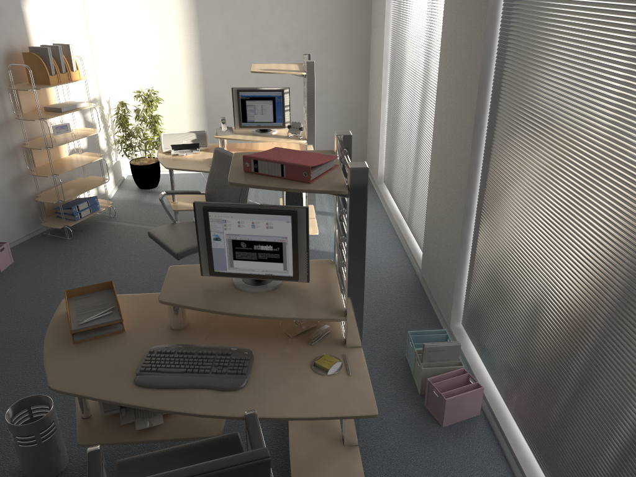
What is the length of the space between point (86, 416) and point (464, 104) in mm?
2674

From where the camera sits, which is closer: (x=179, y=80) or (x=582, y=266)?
(x=582, y=266)

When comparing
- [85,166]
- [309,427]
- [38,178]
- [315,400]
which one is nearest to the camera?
[315,400]

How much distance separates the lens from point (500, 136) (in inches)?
116

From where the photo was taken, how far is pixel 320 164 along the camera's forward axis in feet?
7.46

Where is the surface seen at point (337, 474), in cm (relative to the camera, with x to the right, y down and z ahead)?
(9, 109, 255)

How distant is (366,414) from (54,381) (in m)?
1.27

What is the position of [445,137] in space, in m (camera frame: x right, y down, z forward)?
(0.85, -0.68, 3.70)

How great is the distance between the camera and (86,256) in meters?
4.82

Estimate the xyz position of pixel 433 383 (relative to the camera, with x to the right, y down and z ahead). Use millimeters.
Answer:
(646, 813, 3086)

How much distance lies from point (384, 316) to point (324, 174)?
193 cm

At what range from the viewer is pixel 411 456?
281 cm

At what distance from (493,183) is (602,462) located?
152cm

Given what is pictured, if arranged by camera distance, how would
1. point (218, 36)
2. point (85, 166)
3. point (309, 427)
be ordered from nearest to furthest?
1. point (309, 427)
2. point (85, 166)
3. point (218, 36)

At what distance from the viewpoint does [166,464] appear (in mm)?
2092

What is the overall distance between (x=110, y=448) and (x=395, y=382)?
1.63 metres

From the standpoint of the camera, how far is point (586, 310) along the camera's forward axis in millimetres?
2185

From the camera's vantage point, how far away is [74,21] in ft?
17.3

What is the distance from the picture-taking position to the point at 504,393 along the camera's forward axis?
304 cm

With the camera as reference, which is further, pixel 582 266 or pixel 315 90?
pixel 315 90

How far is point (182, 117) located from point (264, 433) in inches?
180

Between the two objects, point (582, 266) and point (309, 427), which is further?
point (309, 427)

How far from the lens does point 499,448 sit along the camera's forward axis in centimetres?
286
